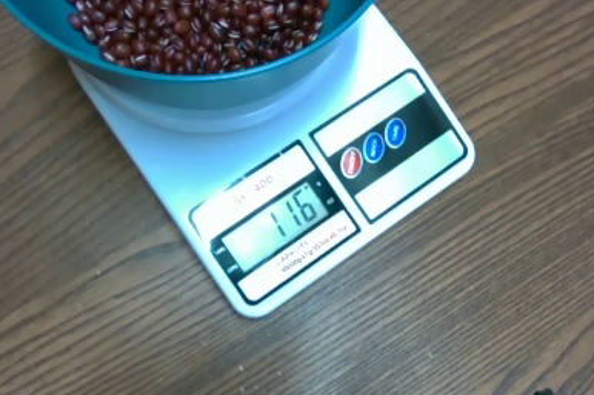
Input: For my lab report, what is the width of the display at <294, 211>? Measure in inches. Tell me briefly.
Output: 0.8 inches
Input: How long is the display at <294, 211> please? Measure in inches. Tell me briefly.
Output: Roughly 2.0 inches.
